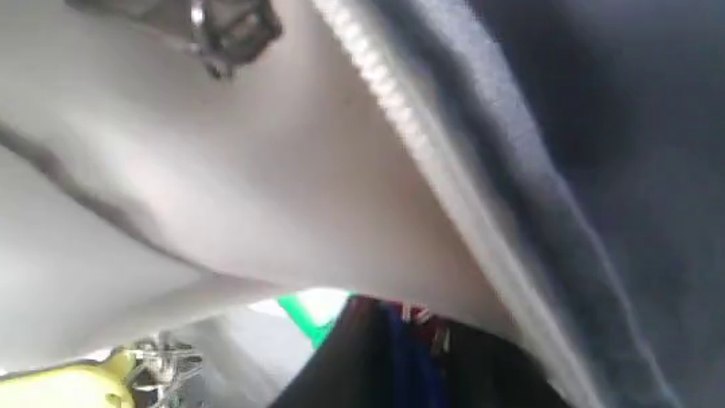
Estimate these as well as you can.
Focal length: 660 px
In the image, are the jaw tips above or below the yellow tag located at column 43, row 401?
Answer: Above
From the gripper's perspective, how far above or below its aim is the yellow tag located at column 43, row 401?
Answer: Down: 0.052 metres
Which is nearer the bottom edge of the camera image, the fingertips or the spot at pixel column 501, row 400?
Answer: The spot at pixel column 501, row 400
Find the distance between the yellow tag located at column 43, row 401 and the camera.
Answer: Approximately 0.181 metres
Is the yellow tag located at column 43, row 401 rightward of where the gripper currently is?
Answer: No
